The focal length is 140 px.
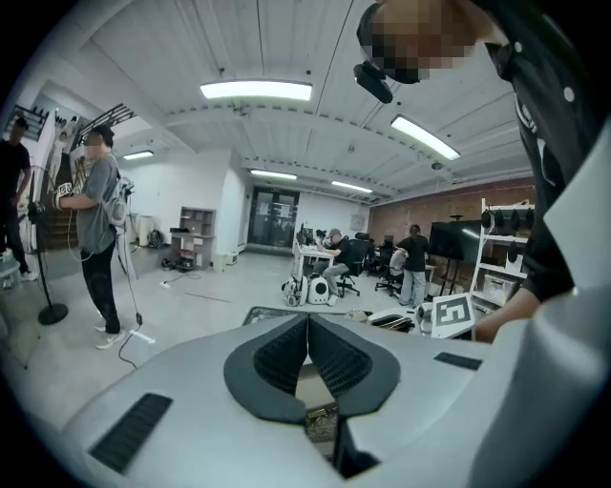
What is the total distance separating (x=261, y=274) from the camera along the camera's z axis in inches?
123.05

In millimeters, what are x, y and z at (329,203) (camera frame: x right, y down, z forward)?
(762, -1338, 4678)

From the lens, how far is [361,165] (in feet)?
10.489

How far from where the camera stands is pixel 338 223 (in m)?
4.720

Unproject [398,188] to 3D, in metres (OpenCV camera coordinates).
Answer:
(2.934, -1.775, 4.000)

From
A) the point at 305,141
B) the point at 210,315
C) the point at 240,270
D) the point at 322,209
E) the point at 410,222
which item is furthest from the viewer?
the point at 322,209

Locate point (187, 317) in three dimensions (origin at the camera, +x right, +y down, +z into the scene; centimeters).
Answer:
(-136.3, 85.5, 125.4)

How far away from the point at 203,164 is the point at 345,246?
11.843 feet

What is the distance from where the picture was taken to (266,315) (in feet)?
2.159

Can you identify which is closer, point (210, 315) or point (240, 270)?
point (210, 315)

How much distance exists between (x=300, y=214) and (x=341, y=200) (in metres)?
1.480

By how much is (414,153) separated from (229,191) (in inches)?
161.52

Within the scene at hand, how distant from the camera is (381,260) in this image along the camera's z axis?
3198 millimetres

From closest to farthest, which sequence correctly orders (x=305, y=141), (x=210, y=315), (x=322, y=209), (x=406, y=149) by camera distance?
(x=210, y=315), (x=406, y=149), (x=305, y=141), (x=322, y=209)

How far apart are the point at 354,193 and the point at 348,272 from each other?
2.997m

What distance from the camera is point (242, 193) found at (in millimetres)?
4082

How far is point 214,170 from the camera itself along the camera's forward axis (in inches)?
108.32

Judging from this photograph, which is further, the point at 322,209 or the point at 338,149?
the point at 322,209

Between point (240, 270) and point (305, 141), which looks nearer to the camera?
point (305, 141)

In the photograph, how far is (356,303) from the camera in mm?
2280

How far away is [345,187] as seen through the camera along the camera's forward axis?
433.9 cm

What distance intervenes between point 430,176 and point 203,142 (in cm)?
551.8

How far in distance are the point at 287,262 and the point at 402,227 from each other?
12.282ft
